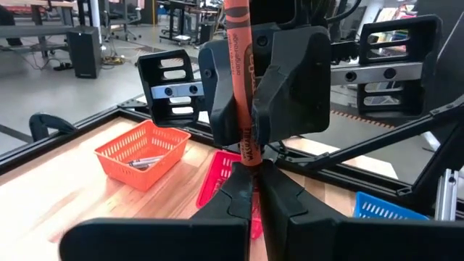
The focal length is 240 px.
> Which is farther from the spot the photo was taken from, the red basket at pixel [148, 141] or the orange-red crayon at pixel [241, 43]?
the red basket
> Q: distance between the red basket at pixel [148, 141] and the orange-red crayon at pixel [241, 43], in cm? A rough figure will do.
49 centimeters
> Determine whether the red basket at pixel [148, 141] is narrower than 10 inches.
yes
